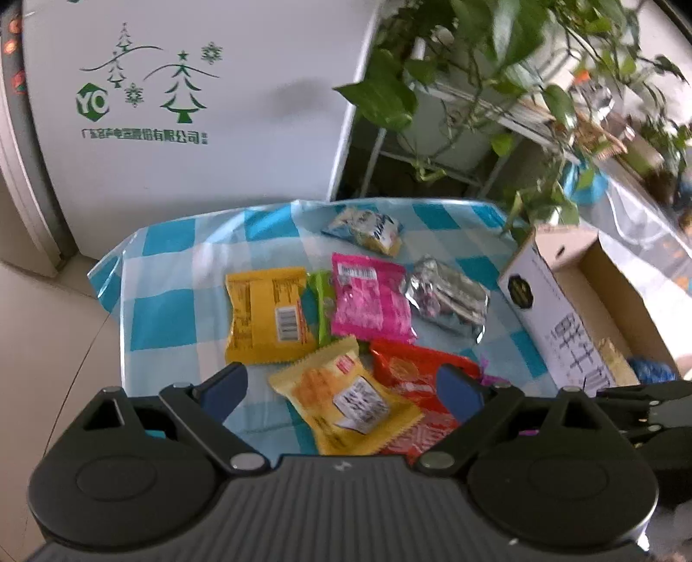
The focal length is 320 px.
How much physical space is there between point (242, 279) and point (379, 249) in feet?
0.465

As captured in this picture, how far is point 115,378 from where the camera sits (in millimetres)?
444

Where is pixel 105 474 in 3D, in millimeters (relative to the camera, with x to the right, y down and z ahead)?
(-48, 38, 44)

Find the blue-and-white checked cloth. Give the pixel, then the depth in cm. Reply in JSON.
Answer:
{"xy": [172, 293], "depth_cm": 25.1}

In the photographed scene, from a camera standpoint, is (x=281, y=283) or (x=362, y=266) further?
(x=362, y=266)

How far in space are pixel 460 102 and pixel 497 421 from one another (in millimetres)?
335

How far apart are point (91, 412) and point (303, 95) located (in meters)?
0.312

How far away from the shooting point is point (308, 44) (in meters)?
0.233

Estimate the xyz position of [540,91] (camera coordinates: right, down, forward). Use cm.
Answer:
(20.8, -20.9, 24.3)

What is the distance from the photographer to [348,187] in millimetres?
653

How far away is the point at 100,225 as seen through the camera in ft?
1.480

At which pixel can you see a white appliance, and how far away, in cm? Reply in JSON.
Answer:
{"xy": [181, 100], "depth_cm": 28.0}

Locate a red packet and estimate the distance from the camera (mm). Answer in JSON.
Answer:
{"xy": [411, 372], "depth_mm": 215}

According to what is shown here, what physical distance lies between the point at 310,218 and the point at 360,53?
188mm

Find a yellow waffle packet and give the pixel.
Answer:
[346,402]

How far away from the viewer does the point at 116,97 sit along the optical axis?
10.61 inches

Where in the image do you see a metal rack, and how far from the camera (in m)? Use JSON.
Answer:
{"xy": [463, 96], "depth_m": 0.299}

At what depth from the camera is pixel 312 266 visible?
1.003 ft

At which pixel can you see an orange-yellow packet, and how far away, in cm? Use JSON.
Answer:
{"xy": [267, 315], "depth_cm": 23.6}

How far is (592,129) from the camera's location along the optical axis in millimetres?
376

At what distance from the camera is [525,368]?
0.887ft

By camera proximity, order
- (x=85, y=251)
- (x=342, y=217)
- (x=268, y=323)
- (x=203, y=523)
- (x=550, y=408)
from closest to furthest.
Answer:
(x=203, y=523), (x=550, y=408), (x=268, y=323), (x=342, y=217), (x=85, y=251)

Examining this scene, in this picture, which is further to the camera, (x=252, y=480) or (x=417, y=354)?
(x=417, y=354)
